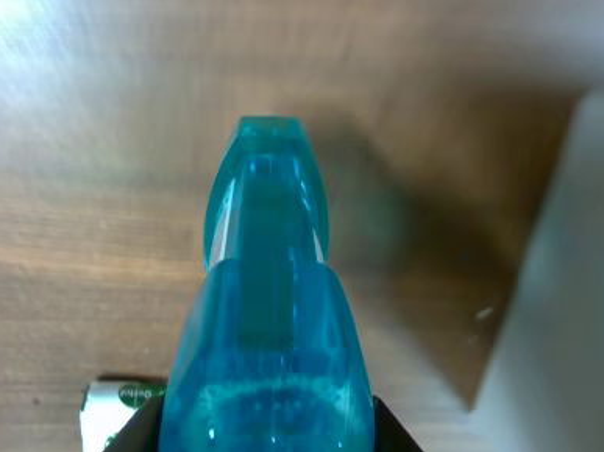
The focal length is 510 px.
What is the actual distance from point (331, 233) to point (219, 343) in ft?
0.56

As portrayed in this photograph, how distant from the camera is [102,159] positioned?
21.4 centimetres

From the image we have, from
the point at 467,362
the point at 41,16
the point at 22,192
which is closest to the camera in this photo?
the point at 41,16

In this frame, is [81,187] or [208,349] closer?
[208,349]

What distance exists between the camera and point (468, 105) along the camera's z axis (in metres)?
0.23

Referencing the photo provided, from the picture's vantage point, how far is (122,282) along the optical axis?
0.24m

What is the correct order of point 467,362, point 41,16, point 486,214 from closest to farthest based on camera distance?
point 41,16
point 486,214
point 467,362

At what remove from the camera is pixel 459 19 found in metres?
0.21

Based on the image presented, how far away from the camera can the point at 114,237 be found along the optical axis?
8.99 inches

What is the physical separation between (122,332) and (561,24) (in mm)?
241

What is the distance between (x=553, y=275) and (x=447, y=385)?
88mm

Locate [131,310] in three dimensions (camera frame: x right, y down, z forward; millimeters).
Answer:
(-84, 42, 244)

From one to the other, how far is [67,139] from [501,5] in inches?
7.33

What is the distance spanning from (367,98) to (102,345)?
0.17 m

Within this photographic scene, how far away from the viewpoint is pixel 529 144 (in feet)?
0.77

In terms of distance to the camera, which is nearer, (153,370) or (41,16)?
(41,16)

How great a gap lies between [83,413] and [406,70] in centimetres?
21.5

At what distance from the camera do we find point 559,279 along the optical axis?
233 mm

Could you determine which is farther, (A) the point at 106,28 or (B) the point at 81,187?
(B) the point at 81,187

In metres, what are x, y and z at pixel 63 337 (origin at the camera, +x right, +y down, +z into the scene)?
(-0.120, 0.056, 0.245)

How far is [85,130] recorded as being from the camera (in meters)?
0.21

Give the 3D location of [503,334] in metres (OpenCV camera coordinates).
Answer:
(0.105, 0.057, 0.272)

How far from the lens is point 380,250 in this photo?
0.25 meters
